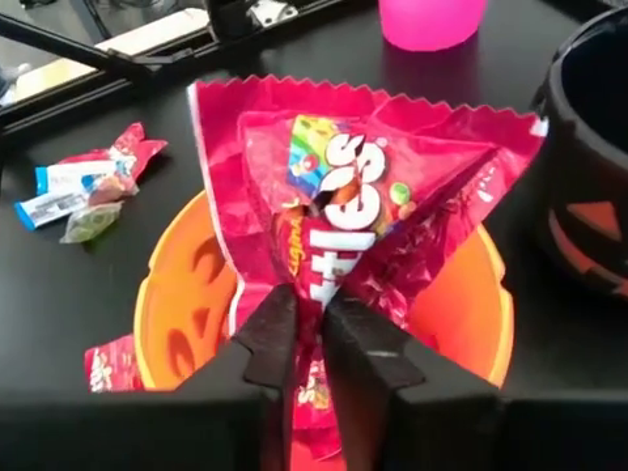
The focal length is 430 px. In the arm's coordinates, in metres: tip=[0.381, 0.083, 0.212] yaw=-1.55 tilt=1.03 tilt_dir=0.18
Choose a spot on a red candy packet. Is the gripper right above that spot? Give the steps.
Red candy packet: pixel (359, 183)
Where the gripper would land: (308, 306)
Offset right in the image ≈ 0.017 m
Offset up in the image ≈ 0.014 m
Image right, in the arm's axes = (cos(yaw), sin(yaw)) = (cos(-1.55), sin(-1.55)) = (0.021, -1.000)
Image up, in the arm's axes = (-sin(yaw), cos(yaw)) = (1.000, 0.021)
Move = offset right · image right + offset up · image up = 0.017 · (0.021, -1.000) + 0.014 · (1.000, 0.021) = (0.014, -0.017) m
New position = tip + move = (0.381, 0.083) + (0.014, -0.017) = (0.395, 0.066) m
Length of the move = √(0.014² + (-0.017)²) = 0.022 m
Lined up (within 0.02 m)? 0.022 ≥ 0.02, so no
